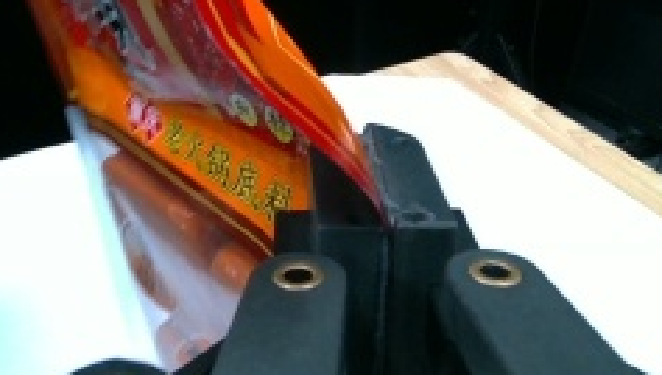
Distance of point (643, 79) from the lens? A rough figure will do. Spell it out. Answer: one hundred fifty-five centimetres
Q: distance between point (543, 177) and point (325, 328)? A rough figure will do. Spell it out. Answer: forty-eight centimetres
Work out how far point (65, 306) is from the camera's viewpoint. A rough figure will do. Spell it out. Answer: thirty-nine centimetres
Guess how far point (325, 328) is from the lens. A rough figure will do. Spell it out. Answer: six centimetres
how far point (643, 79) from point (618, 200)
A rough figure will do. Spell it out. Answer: one hundred twenty-four centimetres
